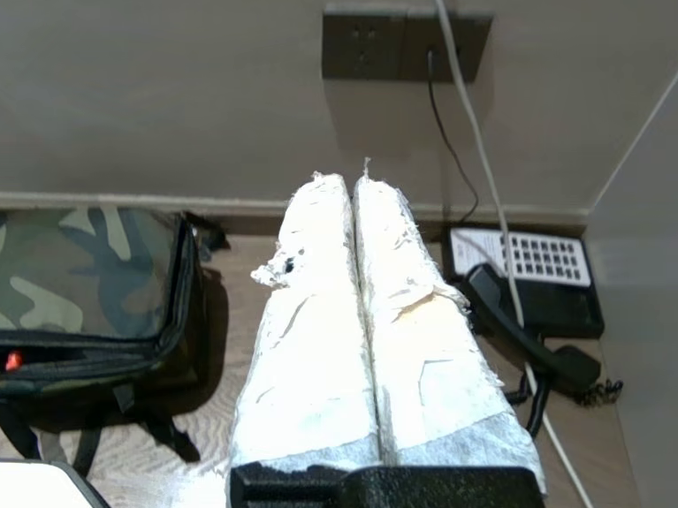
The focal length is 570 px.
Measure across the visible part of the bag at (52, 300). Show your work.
Real span ≈ 28.9 cm
Opposite edges: (49, 209), (58, 423)
Span in pixels = √((58 - 49)² + (423 - 209)²) = 214 px
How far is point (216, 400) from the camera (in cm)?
78.3
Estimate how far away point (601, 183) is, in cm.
81.2
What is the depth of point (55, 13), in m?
0.63
